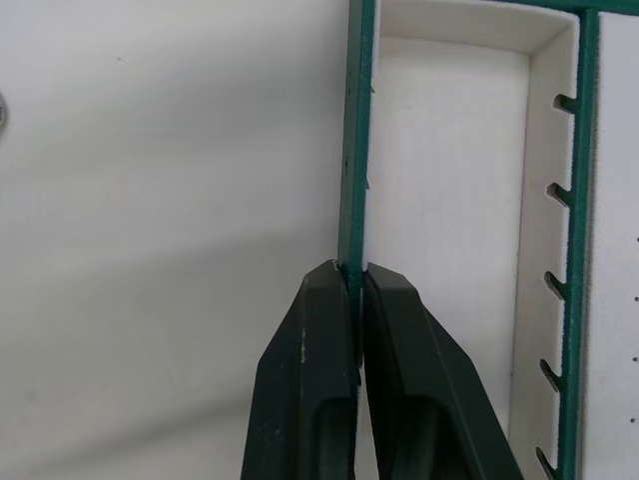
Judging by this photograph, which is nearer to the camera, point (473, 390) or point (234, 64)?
point (473, 390)

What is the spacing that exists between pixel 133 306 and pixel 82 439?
0.131ft

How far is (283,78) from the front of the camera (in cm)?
11.4

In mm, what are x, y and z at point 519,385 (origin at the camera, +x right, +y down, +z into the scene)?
(57, 42, 111)

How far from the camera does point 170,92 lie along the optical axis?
0.361ft

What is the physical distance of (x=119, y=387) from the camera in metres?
0.110

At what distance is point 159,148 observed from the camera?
0.110 m

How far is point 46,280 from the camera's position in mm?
106

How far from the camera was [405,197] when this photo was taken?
0.383 ft

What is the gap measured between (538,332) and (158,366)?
109 mm

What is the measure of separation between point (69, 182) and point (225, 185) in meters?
0.042

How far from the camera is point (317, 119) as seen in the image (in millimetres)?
115

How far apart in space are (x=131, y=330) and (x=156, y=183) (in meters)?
0.042

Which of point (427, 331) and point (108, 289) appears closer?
point (427, 331)

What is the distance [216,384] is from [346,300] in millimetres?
61

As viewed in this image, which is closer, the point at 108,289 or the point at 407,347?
the point at 407,347

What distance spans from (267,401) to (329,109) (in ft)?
0.276

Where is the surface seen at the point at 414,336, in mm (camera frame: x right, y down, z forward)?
(16, 16, 67)

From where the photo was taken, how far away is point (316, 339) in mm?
66

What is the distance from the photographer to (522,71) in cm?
11.4

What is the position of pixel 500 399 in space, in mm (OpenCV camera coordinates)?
(54, 48, 117)
